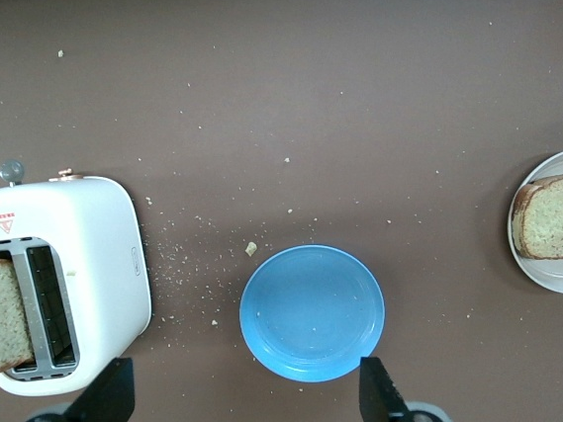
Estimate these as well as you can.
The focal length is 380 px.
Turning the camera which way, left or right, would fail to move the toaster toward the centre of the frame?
Right.
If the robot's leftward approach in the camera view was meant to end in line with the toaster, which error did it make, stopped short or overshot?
Stopped short.
